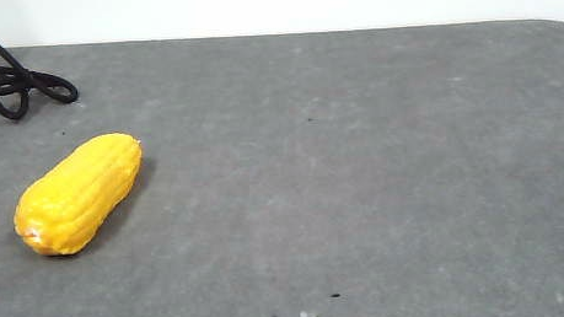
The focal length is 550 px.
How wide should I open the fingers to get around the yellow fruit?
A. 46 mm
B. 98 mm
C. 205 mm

A. 46 mm

